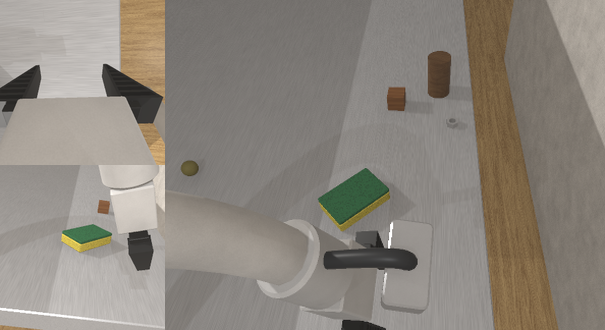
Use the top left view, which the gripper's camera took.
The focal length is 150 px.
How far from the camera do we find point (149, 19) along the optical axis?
0.851m

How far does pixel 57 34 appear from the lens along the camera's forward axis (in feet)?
0.699

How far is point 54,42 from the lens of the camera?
218 millimetres

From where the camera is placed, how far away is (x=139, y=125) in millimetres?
1074
